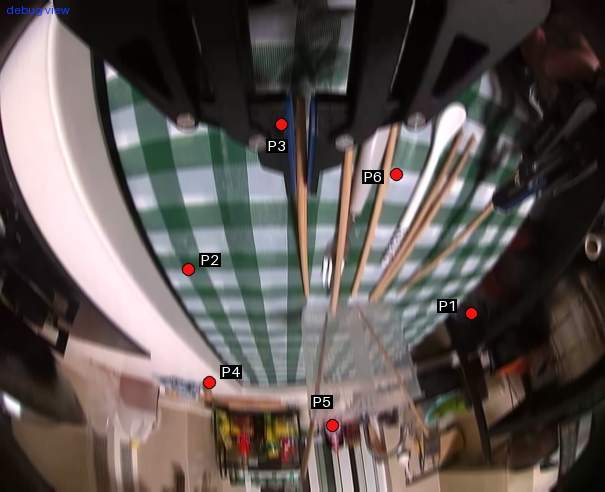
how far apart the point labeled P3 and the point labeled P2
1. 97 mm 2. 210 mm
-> 2
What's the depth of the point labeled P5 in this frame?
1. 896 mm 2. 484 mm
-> 1
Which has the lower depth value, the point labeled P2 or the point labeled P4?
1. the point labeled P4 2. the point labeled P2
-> 2
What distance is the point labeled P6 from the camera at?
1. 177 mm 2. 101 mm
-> 1
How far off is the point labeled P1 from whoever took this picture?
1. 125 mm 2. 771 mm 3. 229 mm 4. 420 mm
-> 2
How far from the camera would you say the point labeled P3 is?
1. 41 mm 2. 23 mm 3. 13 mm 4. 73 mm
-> 4
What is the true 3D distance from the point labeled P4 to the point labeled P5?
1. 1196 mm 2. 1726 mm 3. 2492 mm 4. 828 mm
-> 4
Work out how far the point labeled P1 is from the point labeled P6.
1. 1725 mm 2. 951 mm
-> 2
